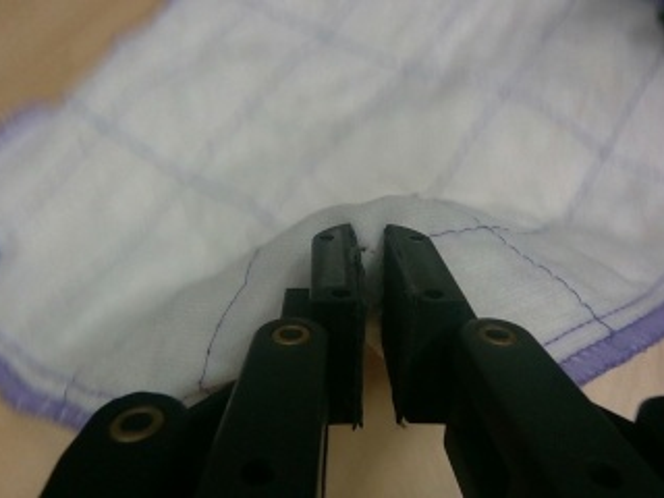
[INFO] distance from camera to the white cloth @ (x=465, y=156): 176 mm
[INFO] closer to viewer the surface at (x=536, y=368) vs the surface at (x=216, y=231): the surface at (x=536, y=368)
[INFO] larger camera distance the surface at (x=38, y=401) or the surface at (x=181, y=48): the surface at (x=181, y=48)
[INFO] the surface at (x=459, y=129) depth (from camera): 182 mm
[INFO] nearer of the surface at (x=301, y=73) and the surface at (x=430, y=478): the surface at (x=430, y=478)
